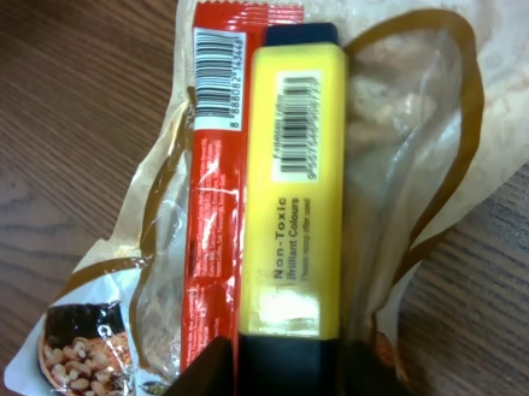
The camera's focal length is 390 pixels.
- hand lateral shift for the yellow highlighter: Right 0.5 cm.
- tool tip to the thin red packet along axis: 5.8 cm.
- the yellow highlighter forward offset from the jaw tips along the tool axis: 3.8 cm.
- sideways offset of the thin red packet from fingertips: Left 1.9 cm.
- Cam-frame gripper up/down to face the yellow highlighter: Up.
